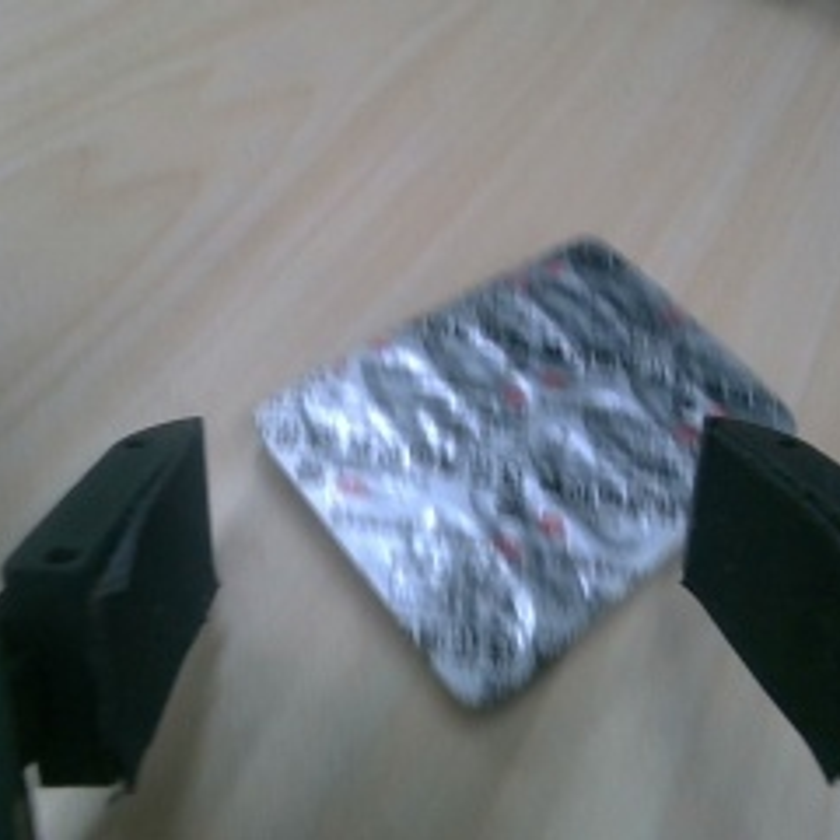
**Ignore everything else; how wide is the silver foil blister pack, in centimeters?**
The span of the silver foil blister pack from edge to edge is 5.7 centimetres.

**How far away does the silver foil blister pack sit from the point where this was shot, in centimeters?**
The distance from the camera to the silver foil blister pack is 12.5 centimetres.

